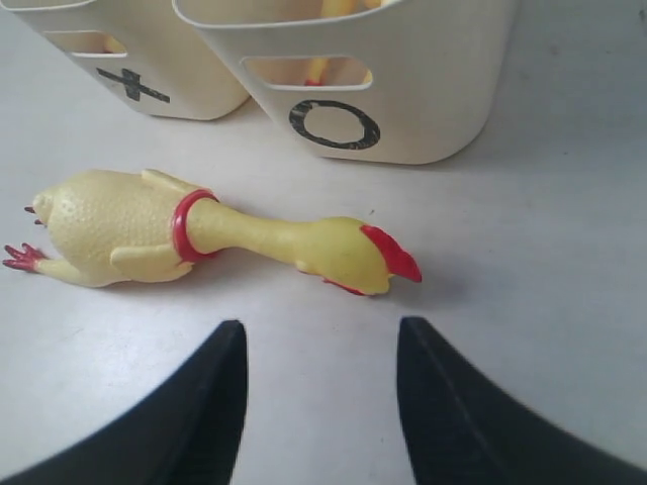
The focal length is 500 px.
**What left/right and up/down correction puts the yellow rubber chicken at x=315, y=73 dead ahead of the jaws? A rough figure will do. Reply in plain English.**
0 millimeters left and 45 millimeters up.

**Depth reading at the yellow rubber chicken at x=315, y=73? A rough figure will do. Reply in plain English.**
Somewhere near 378 millimeters.

